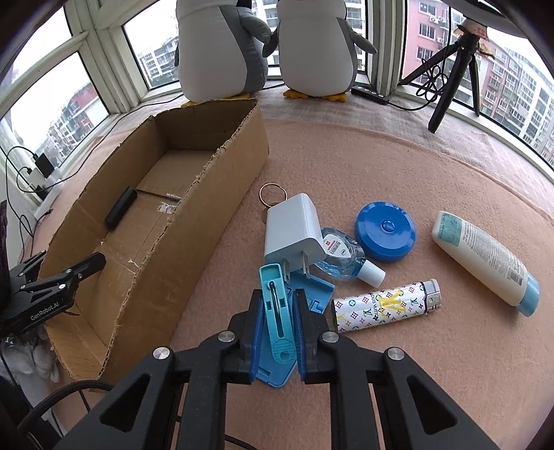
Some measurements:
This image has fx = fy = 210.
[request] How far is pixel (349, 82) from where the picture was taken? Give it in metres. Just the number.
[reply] 0.258
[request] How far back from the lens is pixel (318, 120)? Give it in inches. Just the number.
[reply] 10.1
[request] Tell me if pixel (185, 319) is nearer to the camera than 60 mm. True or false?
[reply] False
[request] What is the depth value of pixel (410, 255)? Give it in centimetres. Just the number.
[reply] 14.9
